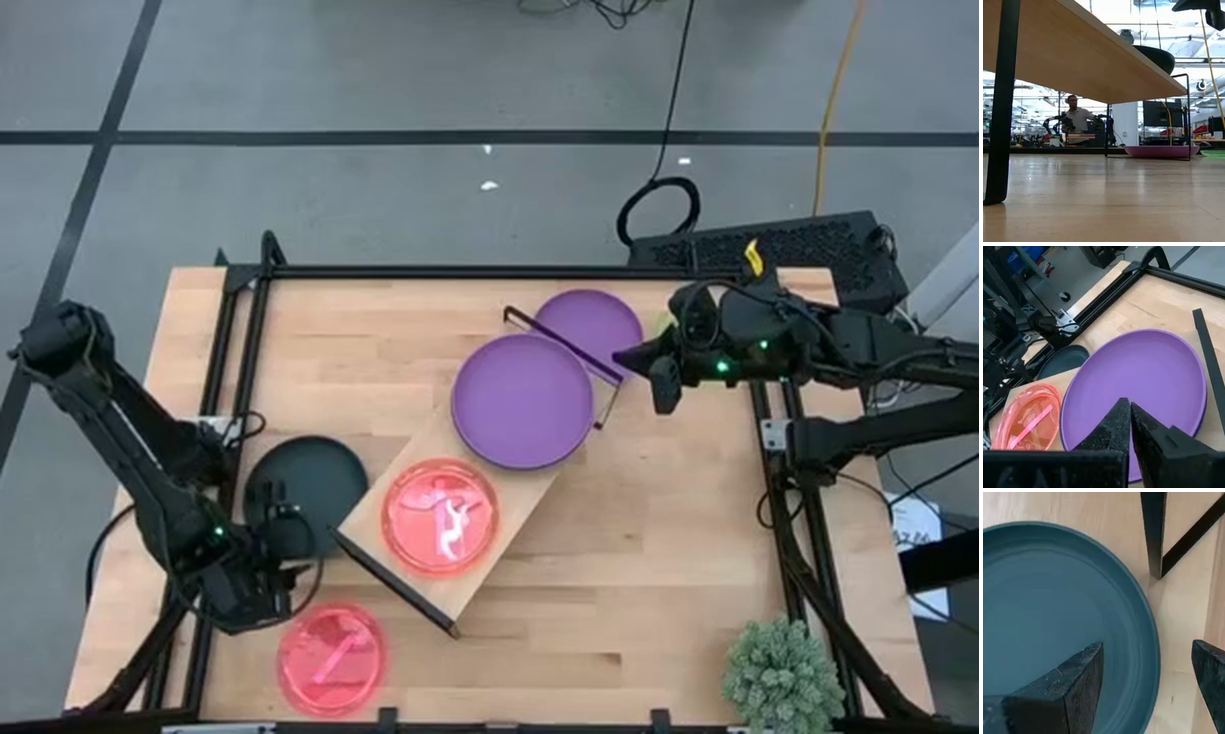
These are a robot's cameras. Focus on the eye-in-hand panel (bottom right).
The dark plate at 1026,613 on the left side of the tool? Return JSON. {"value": true}
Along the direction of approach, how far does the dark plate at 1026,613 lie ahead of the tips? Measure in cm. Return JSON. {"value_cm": 6.8}
